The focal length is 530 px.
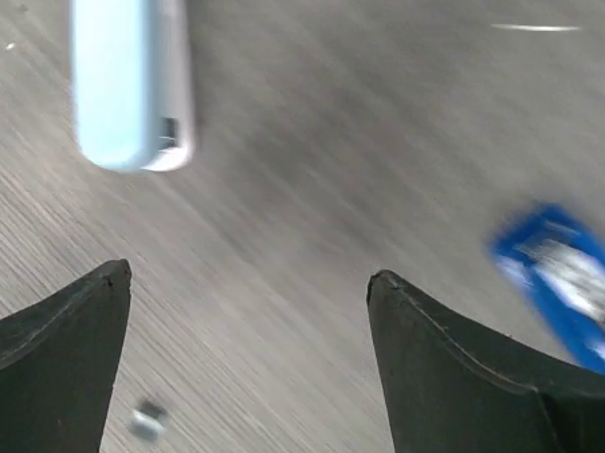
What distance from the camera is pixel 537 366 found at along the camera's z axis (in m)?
0.08

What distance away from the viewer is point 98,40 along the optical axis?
0.559 ft

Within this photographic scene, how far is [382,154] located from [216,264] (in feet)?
0.28

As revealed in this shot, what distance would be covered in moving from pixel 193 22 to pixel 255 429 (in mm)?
182

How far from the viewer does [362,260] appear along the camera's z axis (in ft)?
0.73

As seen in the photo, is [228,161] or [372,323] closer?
[372,323]

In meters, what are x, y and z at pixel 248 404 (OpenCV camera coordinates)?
(-0.025, 0.081, 0.241)

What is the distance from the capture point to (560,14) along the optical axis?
0.653ft

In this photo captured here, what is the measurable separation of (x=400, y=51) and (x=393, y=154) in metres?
0.04

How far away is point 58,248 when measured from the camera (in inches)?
9.33

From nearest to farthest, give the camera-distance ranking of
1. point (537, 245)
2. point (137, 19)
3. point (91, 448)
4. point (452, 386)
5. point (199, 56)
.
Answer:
point (452, 386), point (91, 448), point (137, 19), point (537, 245), point (199, 56)

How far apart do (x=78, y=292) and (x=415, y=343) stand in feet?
0.24

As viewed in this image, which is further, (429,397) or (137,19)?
(137,19)

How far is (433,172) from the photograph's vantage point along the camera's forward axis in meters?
0.21

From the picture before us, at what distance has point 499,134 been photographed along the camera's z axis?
8.23 inches

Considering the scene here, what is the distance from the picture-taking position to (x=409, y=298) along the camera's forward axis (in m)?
0.12

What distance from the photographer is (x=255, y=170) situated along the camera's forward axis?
0.22 meters

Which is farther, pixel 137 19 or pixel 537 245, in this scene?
pixel 537 245

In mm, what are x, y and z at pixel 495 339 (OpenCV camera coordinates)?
(34, 20, 96)

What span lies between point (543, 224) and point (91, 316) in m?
0.17

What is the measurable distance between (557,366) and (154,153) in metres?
0.14

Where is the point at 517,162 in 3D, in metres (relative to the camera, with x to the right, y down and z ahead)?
(0.083, -0.025, 0.210)

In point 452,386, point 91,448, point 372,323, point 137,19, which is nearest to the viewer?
point 452,386
